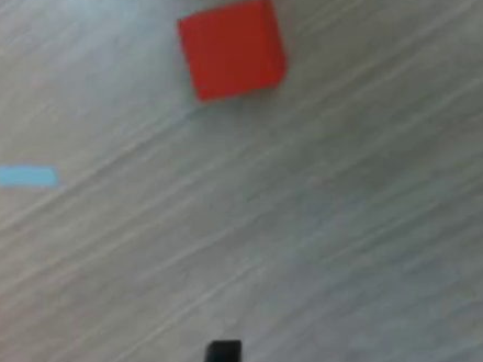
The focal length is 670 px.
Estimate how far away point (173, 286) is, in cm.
25.3
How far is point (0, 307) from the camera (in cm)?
26.4
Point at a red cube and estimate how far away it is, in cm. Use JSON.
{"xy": [233, 46], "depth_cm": 19.7}
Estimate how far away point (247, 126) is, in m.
0.231
